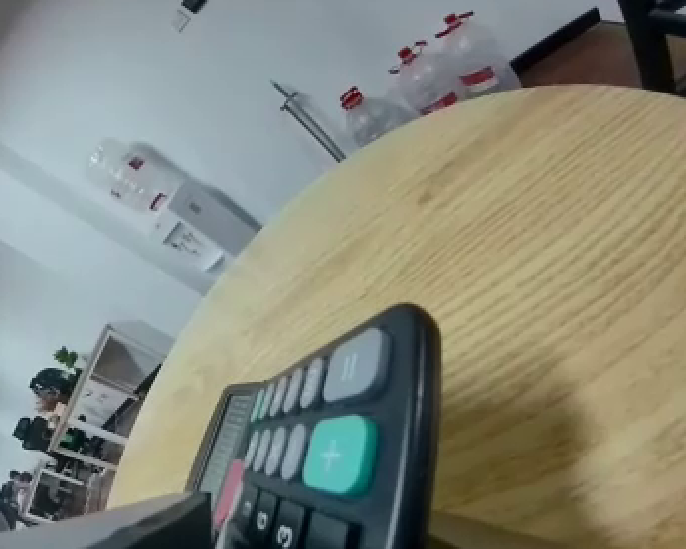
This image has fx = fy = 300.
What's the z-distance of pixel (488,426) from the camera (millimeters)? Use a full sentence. The range from the camera to pixel (488,426) is 87 millimeters.
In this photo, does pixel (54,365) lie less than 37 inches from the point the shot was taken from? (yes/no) no
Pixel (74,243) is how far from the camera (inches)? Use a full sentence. From the viewpoint of this photo, pixel (74,243) is 55.1 inches away.
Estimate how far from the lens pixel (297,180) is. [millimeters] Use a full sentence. The camera sees pixel (297,180) at a depth of 1747 millimeters.
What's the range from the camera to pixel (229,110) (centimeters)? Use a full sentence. The z-distance from the camera to pixel (229,110) is 145.7 centimeters.
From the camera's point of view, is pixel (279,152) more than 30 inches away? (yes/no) yes
